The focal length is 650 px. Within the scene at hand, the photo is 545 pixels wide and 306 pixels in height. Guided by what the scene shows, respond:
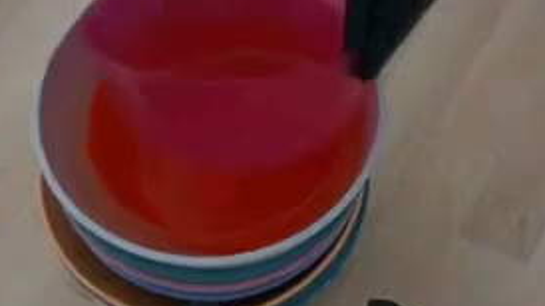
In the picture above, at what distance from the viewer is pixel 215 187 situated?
0.303m

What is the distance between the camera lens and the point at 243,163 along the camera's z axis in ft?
0.992

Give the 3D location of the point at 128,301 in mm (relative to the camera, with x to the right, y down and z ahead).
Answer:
(-68, 69, 293)

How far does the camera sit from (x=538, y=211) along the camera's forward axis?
0.389 metres

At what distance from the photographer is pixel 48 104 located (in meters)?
0.276

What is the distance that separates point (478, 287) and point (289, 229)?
0.524 feet

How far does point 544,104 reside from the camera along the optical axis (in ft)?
1.383

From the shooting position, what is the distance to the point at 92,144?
28.9 cm

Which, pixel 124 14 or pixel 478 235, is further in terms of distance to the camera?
pixel 478 235

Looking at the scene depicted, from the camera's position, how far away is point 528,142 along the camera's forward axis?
41.1 centimetres

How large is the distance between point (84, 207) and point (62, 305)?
0.579 feet

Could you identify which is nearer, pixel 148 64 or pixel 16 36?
pixel 148 64

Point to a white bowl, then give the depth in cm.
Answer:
[66, 173], 26.7 cm

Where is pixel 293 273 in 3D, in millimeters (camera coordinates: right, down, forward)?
(9, 53, 281)

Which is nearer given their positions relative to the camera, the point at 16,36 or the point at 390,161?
the point at 390,161

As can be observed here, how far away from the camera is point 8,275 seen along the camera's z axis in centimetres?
42.0

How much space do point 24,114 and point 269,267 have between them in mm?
299

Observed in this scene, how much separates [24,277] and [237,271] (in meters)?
0.224
